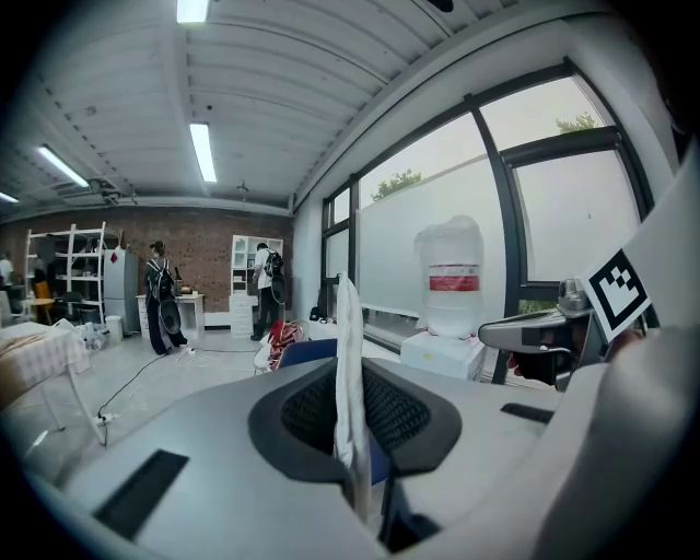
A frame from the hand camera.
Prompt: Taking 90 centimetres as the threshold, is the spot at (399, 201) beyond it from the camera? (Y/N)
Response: Y

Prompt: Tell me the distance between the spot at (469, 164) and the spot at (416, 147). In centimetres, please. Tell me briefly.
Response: The spot at (416, 147) lies at a distance from the spot at (469, 164) of about 69.7 centimetres.

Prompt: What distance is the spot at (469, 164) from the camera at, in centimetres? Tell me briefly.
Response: The camera sees the spot at (469, 164) at a depth of 100.7 centimetres.

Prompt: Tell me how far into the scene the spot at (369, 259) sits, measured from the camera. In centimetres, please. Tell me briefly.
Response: In camera coordinates, the spot at (369, 259) has a depth of 208.2 centimetres.

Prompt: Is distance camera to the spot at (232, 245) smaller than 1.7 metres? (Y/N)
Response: N

